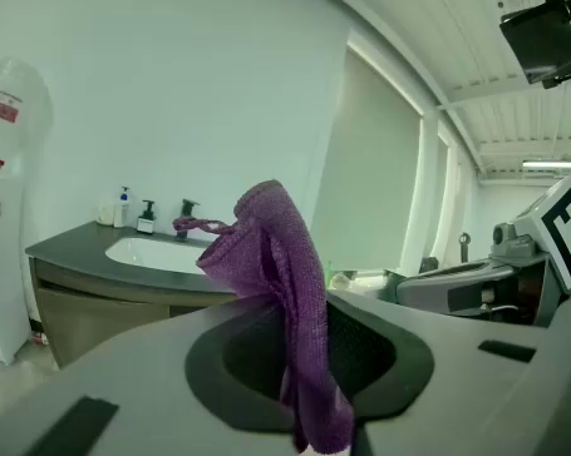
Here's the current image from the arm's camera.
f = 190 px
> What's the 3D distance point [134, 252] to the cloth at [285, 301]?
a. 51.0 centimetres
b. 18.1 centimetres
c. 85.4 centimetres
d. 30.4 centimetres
c
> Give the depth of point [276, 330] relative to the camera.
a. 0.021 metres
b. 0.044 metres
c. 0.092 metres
c
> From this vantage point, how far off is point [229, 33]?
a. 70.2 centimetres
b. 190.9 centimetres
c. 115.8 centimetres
a
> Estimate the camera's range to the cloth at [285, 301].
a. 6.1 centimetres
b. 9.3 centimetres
b
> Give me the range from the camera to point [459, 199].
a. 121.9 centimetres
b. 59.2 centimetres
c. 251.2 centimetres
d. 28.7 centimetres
c
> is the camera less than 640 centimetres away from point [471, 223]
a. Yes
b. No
a
